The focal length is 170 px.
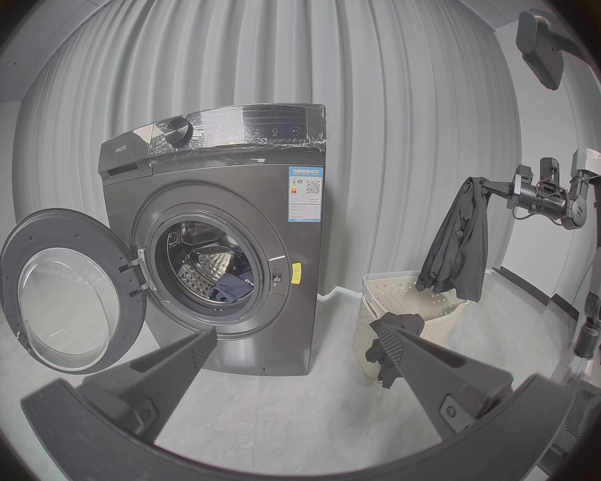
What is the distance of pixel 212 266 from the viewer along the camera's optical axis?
0.706 m

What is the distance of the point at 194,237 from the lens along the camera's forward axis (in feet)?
2.193

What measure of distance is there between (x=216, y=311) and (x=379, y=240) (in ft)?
3.140

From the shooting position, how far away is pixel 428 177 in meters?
0.872

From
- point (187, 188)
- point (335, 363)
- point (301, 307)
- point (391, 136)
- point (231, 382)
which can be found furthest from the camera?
point (391, 136)

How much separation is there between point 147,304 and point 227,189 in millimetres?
465

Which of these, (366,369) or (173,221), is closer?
(173,221)

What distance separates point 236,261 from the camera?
71.0 cm

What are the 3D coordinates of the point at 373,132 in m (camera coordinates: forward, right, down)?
(0.781, 0.384, -0.565)

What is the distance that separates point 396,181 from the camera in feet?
2.909

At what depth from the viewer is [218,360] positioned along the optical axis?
506mm

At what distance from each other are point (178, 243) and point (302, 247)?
0.607 m

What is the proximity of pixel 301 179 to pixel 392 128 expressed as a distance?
0.854 m

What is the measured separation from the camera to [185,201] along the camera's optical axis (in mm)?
334

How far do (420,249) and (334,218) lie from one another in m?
0.671

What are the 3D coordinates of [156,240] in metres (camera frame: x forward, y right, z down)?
(0.352, -0.360, -0.002)

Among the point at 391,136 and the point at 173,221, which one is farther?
the point at 391,136

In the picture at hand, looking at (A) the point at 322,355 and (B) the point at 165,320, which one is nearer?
(B) the point at 165,320

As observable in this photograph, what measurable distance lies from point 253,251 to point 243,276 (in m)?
0.355

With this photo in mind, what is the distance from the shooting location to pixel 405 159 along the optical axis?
0.825m

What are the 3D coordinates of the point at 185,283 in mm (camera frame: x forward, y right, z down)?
(500, -383, 144)

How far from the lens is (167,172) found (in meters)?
0.297

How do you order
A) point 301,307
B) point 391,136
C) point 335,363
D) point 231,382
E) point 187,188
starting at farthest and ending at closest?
point 391,136 → point 335,363 → point 231,382 → point 301,307 → point 187,188
